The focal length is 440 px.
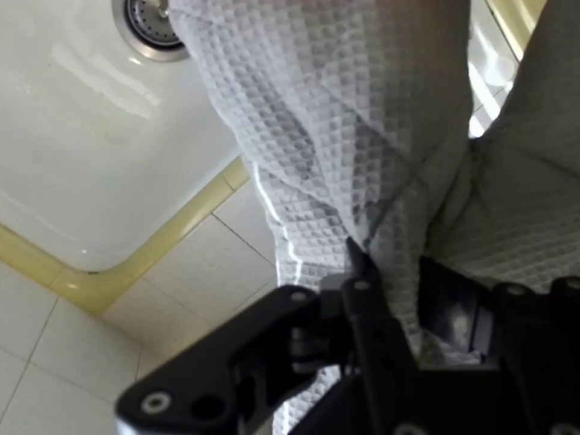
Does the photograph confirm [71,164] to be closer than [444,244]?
No

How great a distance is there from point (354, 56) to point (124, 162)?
1.702ft

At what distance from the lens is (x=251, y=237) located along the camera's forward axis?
1.610ft

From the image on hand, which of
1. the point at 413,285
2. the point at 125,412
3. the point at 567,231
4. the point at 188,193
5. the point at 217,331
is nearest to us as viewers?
the point at 125,412

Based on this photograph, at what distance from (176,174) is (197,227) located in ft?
0.293

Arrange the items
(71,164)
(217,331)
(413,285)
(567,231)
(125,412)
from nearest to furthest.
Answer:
(125,412), (217,331), (413,285), (567,231), (71,164)

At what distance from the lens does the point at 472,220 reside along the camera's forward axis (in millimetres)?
165

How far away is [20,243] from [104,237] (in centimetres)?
8.1

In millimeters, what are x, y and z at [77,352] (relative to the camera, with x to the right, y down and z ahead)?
(-216, 137, 453)

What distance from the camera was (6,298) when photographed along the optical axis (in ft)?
1.413

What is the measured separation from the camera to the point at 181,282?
1.656 ft

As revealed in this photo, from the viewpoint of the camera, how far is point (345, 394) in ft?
0.287

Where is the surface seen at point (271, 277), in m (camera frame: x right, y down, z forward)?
(-0.021, 0.069, 0.515)

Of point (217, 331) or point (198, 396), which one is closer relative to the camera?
point (198, 396)

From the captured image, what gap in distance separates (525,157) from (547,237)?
0.030 m

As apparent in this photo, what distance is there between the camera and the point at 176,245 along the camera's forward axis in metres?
0.486

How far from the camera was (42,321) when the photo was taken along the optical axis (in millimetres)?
446

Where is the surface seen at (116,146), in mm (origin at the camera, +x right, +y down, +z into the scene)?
(-230, -94, 591)

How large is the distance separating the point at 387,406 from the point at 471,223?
110 millimetres

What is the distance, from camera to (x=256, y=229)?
1.598ft

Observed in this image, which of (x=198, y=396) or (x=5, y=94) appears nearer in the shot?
(x=198, y=396)

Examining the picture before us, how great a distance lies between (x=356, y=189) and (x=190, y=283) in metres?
0.392

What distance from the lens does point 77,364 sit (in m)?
0.444
